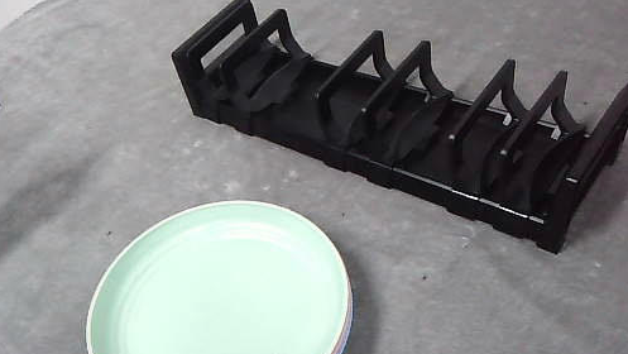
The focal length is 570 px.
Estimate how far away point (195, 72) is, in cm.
59.8
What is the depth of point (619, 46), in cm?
55.5
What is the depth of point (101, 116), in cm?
68.0
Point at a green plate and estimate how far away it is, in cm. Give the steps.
Position in the image: (219, 307)
Endpoints: (86, 333), (352, 300)
Size in pixels = √((352 - 86)² + (333 - 300)²) = 268 px
True size ≈ 20.3 cm
Depth = focal length · true size / size in pixels = 570 · 20.3 / 268 = 43.2 cm
